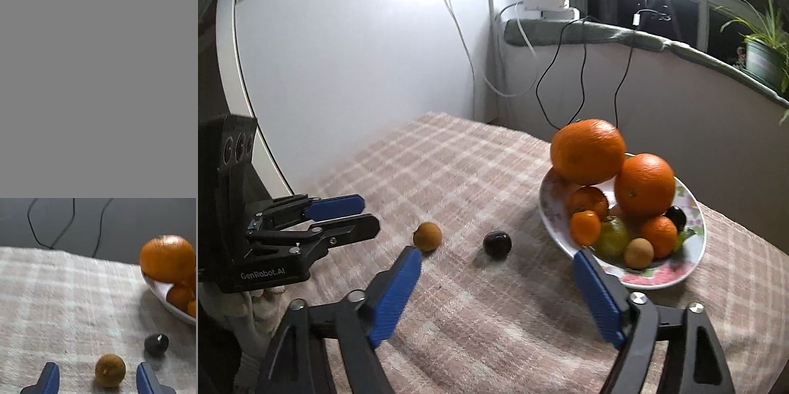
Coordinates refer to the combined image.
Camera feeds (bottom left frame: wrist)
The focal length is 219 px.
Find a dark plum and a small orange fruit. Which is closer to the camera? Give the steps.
Dark plum: pixel (156, 344), depth ≈ 20.9 cm
Small orange fruit: pixel (109, 374), depth ≈ 16.6 cm
Compare the depths: 16.6 < 20.9
Closer to the camera: small orange fruit
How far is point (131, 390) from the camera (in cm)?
17.8
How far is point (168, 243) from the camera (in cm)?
24.7
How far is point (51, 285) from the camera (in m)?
0.27
